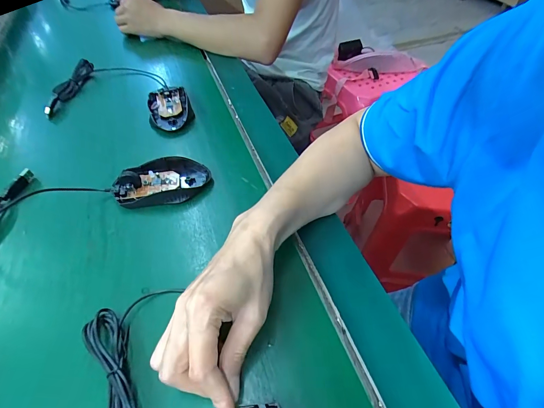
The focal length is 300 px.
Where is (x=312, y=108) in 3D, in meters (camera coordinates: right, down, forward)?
(0.119, -0.278, 0.884)

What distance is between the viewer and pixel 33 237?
1.120 ft

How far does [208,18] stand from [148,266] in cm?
48.0

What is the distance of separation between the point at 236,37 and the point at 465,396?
70.1 cm

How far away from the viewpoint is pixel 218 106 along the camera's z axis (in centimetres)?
49.9

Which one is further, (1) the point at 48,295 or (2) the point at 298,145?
(2) the point at 298,145

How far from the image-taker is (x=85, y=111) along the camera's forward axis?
1.663 ft

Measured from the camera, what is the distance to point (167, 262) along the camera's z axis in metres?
0.31

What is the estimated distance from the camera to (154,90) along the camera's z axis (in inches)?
20.47

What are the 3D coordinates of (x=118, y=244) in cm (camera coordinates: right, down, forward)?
(-16.7, 4.4, 33.0)

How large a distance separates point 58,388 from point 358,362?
0.817 feet

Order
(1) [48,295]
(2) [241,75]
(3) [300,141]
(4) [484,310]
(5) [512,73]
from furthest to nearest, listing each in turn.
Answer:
1. (3) [300,141]
2. (2) [241,75]
3. (1) [48,295]
4. (4) [484,310]
5. (5) [512,73]

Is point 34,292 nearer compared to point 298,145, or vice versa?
point 34,292

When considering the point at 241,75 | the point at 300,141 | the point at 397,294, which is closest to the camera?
the point at 397,294

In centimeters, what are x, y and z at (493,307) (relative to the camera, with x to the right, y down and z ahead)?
(14.7, 6.9, 20.2)

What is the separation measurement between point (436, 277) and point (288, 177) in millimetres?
276

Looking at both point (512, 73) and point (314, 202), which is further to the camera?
point (314, 202)

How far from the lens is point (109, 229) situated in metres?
0.34

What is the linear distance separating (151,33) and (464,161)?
69.5cm

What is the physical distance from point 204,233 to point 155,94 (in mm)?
293

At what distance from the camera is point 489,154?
0.691ft

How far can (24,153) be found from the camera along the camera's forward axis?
1.481 ft

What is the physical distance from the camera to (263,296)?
0.780 feet
